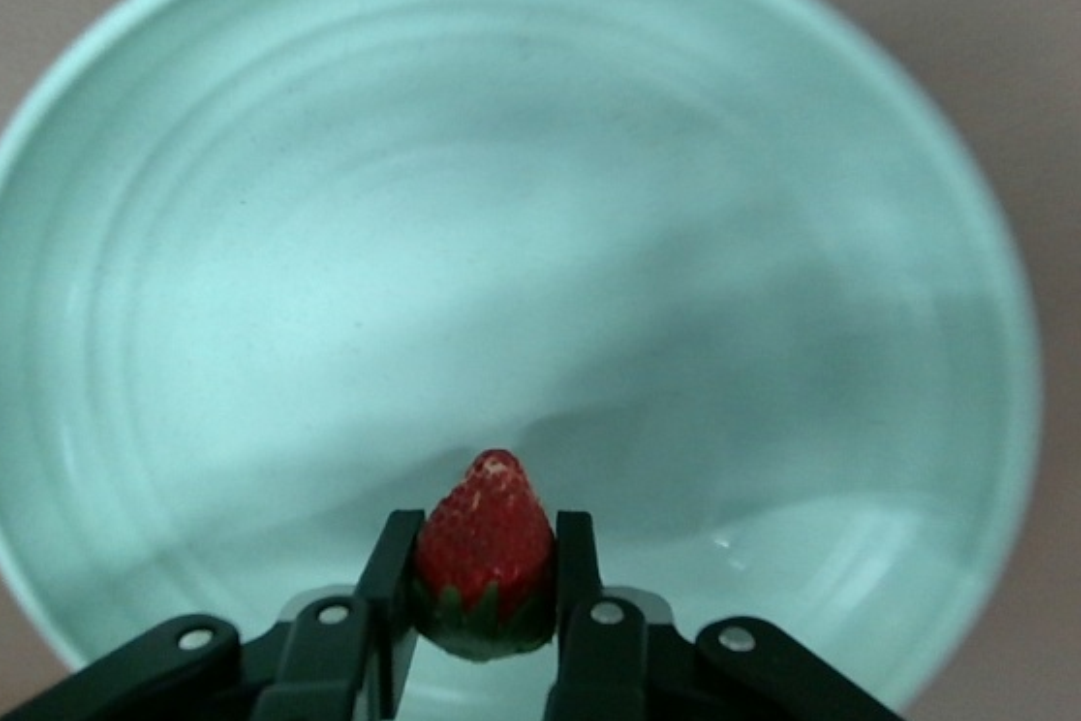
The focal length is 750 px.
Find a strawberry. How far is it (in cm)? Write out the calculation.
Location: (483, 555)
Opposite edges: (483, 452), (483, 659)
Apparent size = 659 - 452 = 207 px
Actual size ~ 3.7 cm
Depth = focal length * actual size / apparent size = 750 * 3.7 / 207 = 13.4 cm
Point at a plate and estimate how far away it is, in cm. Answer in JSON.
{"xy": [423, 181], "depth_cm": 14.4}
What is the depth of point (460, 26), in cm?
13.0
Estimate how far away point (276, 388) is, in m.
0.16
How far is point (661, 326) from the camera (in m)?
0.15
